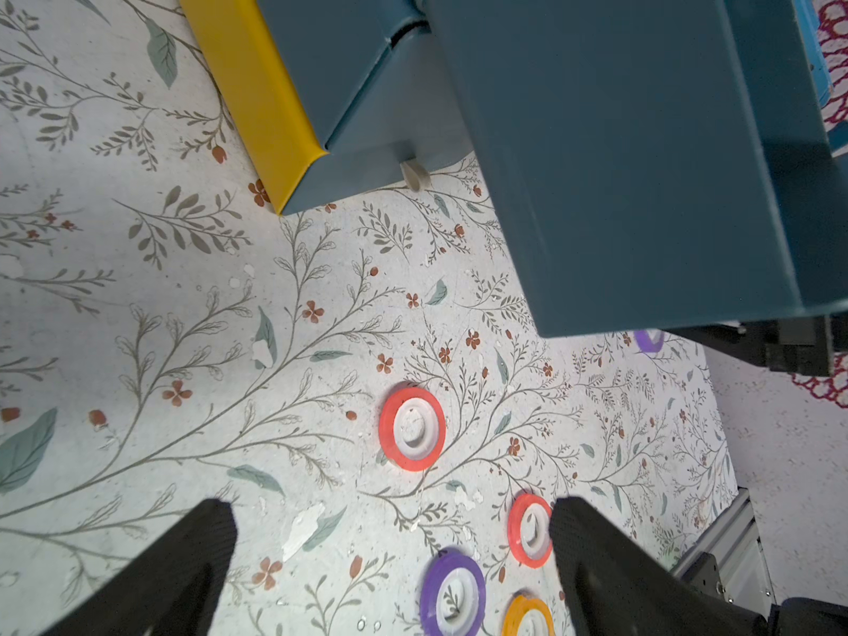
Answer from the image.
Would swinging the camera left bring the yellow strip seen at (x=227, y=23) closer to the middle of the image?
yes
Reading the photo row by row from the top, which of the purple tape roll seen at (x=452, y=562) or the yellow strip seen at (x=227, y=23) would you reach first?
the yellow strip
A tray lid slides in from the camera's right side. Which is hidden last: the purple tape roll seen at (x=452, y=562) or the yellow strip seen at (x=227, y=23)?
the yellow strip
